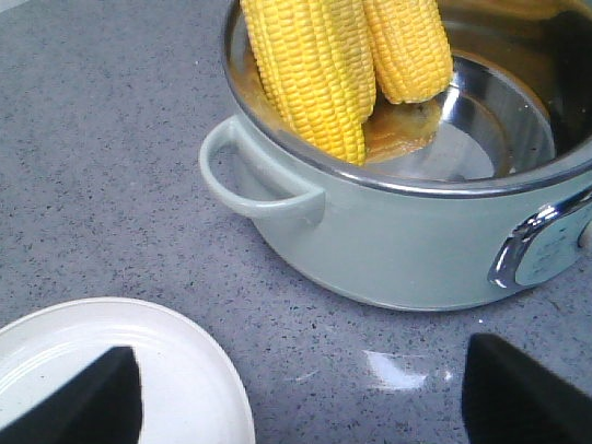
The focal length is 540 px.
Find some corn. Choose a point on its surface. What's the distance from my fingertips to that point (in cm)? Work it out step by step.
Where the fingertips would meet: at (304, 373), depth ≈ 12.0 cm
Corn: at (413, 57), depth ≈ 34.9 cm
Forward = object depth - fingertip depth = 34.9 - 12.0 = 22.9 cm
Right of the fingertips ≈ 7.0 cm
Down from the fingertips ≈ -14.6 cm
Total distance = √(forward² + right² + down²) = √(22.9² + 7.0² + (-14.6)²) = 28.0 cm
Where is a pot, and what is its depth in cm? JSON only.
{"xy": [465, 221], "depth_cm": 25.5}
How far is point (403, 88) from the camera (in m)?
0.360
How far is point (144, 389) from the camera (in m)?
0.323
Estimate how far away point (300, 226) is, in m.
0.299
